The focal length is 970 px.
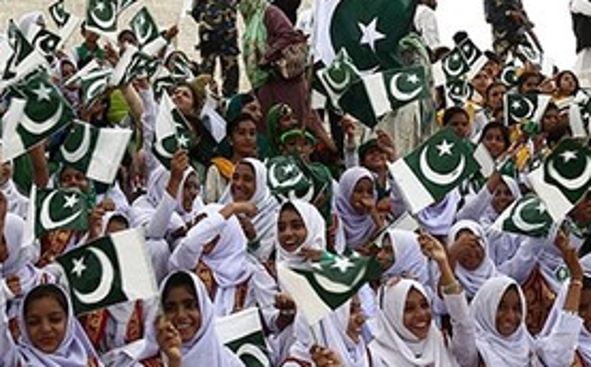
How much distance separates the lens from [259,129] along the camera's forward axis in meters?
6.94

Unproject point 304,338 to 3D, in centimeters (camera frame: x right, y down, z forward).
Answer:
(3, 60, 387)

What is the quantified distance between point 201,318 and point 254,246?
157cm

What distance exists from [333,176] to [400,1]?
52.6 inches

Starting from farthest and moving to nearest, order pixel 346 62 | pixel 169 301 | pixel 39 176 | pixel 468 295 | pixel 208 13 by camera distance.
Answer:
pixel 208 13 → pixel 346 62 → pixel 39 176 → pixel 468 295 → pixel 169 301

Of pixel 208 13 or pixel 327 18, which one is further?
pixel 208 13

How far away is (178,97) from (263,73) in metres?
0.72

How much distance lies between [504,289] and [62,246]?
221 centimetres

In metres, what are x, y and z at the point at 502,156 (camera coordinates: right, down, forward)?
(1.34, -0.18, 6.29)

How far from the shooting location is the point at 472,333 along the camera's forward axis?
3.99 meters

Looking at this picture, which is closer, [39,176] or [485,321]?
[485,321]

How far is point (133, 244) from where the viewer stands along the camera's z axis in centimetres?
334

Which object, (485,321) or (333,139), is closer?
(485,321)

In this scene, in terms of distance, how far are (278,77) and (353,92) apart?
3.36 feet

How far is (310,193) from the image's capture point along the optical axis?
5.46 m

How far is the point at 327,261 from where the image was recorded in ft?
11.6

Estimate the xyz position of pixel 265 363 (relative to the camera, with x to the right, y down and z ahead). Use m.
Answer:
(-0.12, 0.70, 3.86)

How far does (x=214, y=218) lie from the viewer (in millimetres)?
4665

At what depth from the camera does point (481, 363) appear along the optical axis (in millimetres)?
4034

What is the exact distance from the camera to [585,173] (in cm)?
415

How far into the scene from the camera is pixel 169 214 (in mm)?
5020

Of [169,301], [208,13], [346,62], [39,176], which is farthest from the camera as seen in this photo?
[208,13]

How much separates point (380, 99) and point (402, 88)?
15 cm
